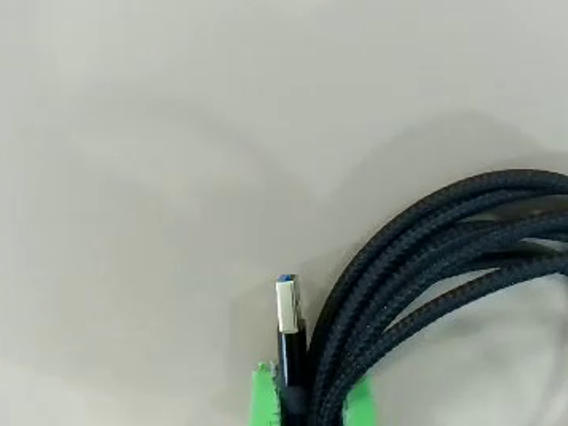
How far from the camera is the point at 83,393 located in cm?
15.6

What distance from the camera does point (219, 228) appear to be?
0.479 ft

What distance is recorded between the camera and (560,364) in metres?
0.151

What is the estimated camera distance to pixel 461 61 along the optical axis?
0.448ft

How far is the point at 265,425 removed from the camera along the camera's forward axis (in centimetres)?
12.1

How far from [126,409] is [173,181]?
67 millimetres

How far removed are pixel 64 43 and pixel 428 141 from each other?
0.096 metres

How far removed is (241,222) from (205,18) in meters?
0.052

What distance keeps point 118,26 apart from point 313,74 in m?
0.050

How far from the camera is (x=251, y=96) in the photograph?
140 mm

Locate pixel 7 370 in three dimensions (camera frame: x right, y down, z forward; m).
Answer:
(-0.083, 0.046, 0.155)

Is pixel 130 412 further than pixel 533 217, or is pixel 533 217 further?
pixel 130 412

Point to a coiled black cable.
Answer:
(556, 329)

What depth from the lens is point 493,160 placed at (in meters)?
0.141

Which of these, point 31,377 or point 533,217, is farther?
point 31,377

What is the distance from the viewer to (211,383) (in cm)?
15.4

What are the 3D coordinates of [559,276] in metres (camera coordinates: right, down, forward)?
(0.075, 0.017, 0.146)
